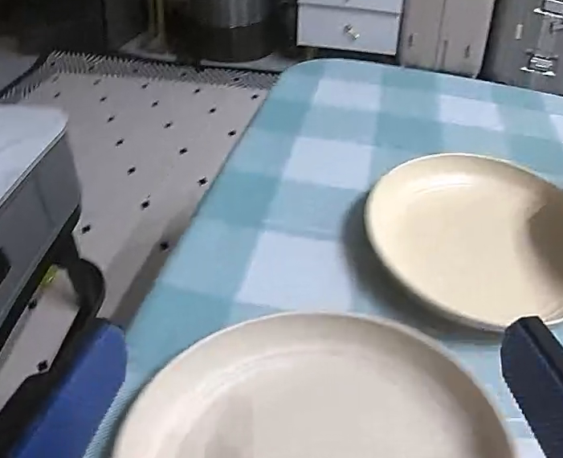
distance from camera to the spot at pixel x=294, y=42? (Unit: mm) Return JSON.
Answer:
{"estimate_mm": 1693}
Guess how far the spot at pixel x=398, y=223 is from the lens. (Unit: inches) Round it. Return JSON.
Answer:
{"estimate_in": 15}
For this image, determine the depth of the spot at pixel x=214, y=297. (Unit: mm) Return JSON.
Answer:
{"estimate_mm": 335}
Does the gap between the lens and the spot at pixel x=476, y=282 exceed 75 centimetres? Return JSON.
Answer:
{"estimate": false}
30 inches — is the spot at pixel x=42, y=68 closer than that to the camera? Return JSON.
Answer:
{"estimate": false}
